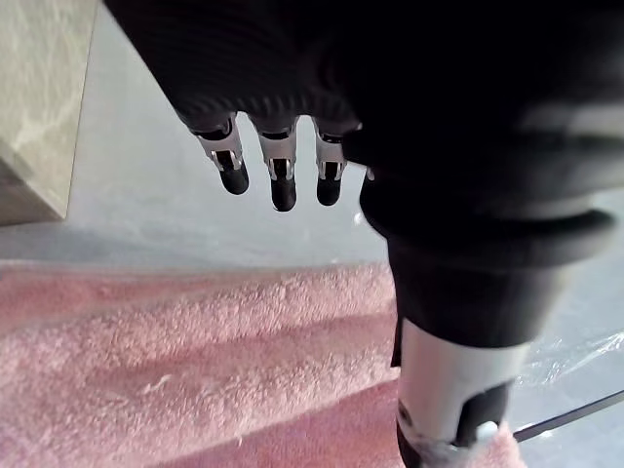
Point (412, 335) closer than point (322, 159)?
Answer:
yes
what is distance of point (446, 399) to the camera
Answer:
7.5 centimetres
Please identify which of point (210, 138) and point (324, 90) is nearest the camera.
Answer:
point (324, 90)
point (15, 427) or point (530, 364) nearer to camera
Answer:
point (15, 427)
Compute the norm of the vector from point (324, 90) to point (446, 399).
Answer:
8.0 centimetres
